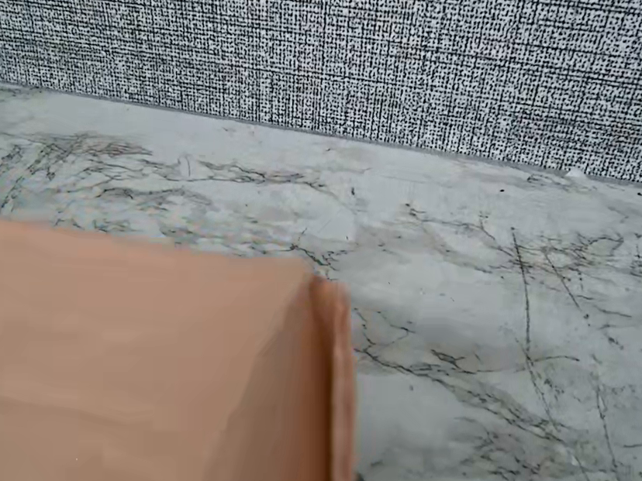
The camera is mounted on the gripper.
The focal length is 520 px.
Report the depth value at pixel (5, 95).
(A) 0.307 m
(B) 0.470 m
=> (B)
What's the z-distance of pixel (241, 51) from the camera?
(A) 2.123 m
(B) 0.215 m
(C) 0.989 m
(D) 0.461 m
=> (D)
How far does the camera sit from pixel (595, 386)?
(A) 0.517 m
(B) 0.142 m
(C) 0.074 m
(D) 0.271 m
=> (D)
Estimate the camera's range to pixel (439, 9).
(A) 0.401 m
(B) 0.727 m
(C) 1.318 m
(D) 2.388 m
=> (A)
